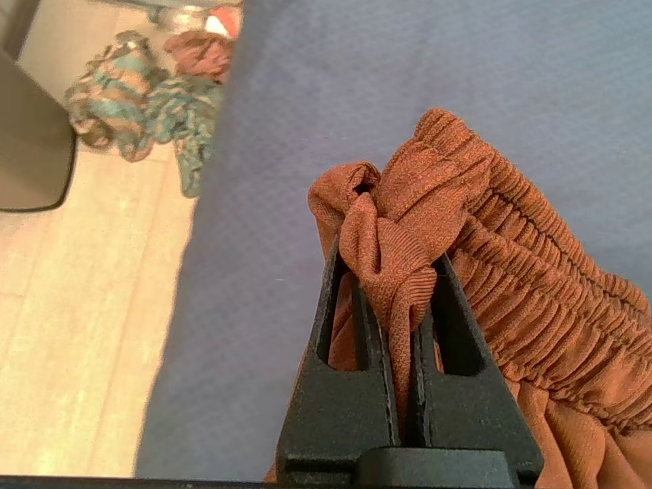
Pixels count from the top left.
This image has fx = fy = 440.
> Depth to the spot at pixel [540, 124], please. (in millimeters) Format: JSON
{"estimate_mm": 290}
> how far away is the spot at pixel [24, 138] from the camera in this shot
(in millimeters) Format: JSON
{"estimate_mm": 822}
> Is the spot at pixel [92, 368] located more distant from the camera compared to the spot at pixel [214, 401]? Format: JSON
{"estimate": true}
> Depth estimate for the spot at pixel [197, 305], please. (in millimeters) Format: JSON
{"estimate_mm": 249}
